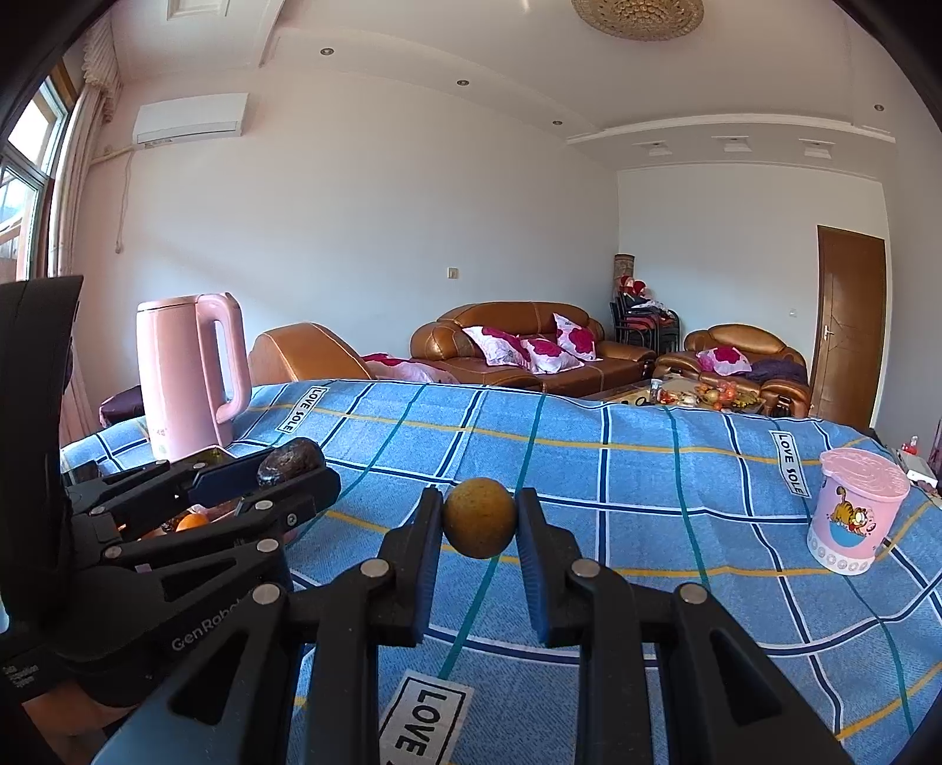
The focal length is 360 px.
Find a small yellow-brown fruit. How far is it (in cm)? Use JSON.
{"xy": [480, 518], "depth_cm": 10.7}
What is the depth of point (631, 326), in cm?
358.9
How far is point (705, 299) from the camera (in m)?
3.34
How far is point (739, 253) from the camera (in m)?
2.91
